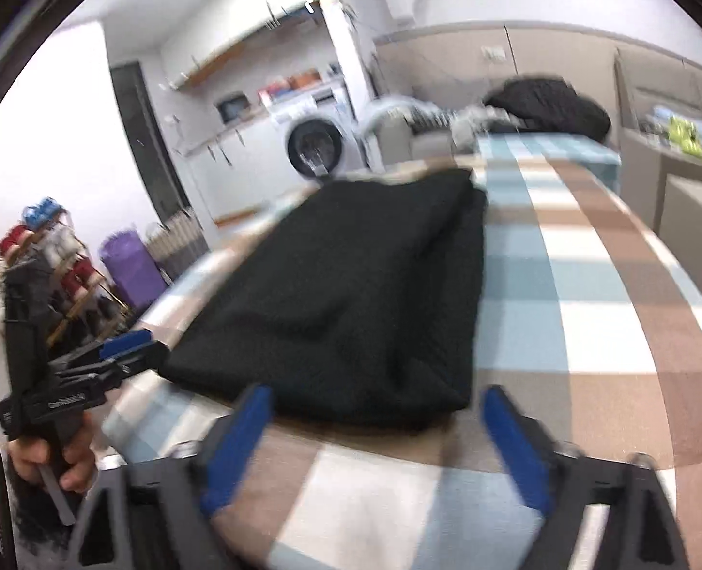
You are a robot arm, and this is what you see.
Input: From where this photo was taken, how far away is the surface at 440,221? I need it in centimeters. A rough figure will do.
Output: About 27 centimeters
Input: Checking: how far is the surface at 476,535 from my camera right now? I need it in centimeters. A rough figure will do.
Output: About 9 centimeters
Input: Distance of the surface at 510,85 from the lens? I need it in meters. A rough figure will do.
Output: About 1.53 meters
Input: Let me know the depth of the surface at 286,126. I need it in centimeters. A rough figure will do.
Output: About 216 centimeters
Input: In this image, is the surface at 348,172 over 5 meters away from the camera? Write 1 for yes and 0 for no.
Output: 0
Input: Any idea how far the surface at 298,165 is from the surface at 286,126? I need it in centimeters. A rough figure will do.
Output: About 36 centimeters
